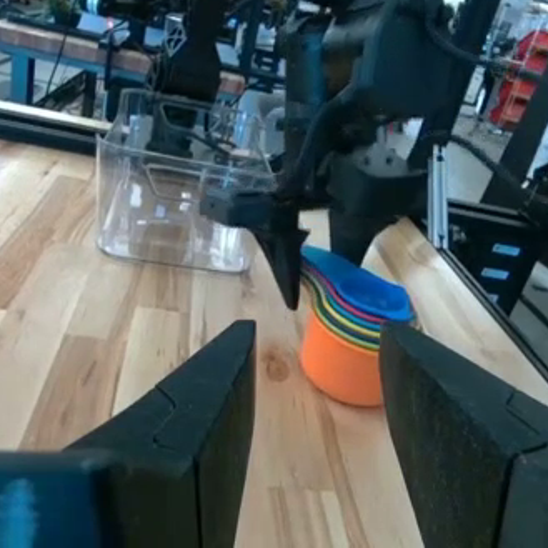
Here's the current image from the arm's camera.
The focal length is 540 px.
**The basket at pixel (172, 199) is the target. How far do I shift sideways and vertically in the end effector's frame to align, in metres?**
left 0.104 m, down 0.064 m

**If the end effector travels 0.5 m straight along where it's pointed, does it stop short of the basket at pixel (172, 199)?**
nope

